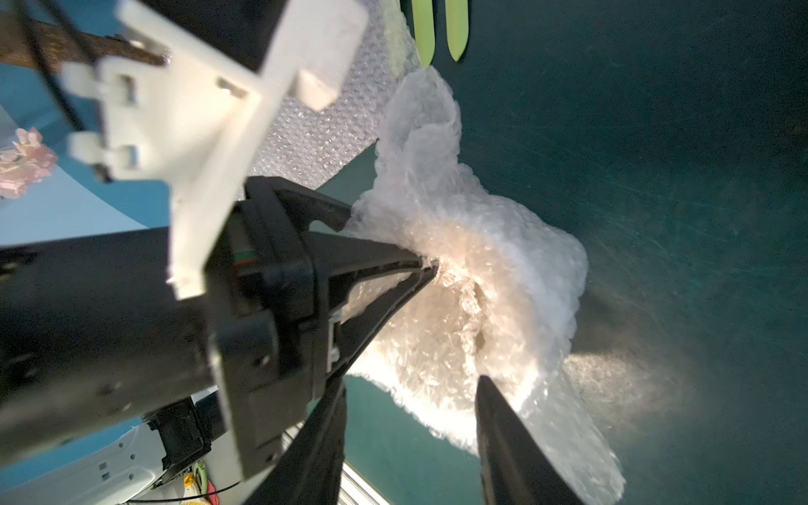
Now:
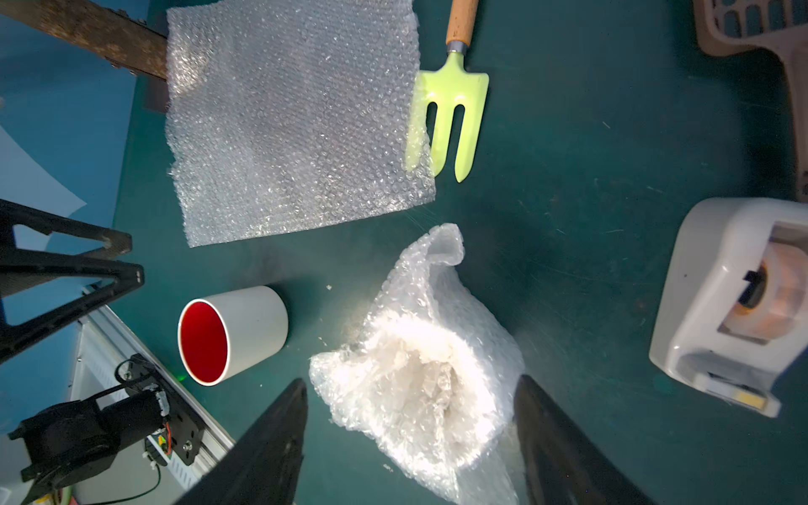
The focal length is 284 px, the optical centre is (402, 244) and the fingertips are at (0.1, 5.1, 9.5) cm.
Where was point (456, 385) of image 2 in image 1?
[484, 302]
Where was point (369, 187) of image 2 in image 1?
[357, 114]
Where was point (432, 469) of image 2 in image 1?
[465, 417]
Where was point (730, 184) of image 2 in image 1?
out of view
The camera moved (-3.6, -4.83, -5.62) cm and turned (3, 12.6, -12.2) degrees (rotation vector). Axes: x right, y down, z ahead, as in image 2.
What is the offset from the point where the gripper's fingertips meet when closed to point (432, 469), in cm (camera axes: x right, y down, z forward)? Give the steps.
Match in image 1: (465, 417)
Lens distortion: small
With the camera's turn undone = (465, 417) rotated by (-3, -12.6, 12.2) degrees = (363, 439)
Shift in x = 363 - 432 = -69 px
Pixels from centre = 363 - 402 = -39 px
Depth = (focal length * move right - pixels from centre * move ahead) / shift = (284 * (-3.6) - (-39) * (-5.62)) / (-69) = (-1022.4 - 219.18) / (-69) = -1241.58 / (-69) = 18.0 cm
Right of the camera: about 1.9 cm
Down from the camera: about 13.4 cm
From the fingertips = (right, down, depth) - fingertips = (1.9, 13.4, 18.0) - (0.1, 5.1, 9.5) = (1.8, 8.3, 8.5) cm
Between the fingers? no
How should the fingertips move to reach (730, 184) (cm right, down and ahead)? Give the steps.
Match in image 1: out of view, so can't triangulate
Depth: about 19.4 cm
Right of the camera: about 22.5 cm
Down from the camera: about -3.8 cm
From the fingertips = (right, down, depth) - fingertips = (22.5, -3.8, 19.4) - (0.1, 5.1, 9.5) = (22.4, -8.9, 9.9) cm
Between the fingers? no
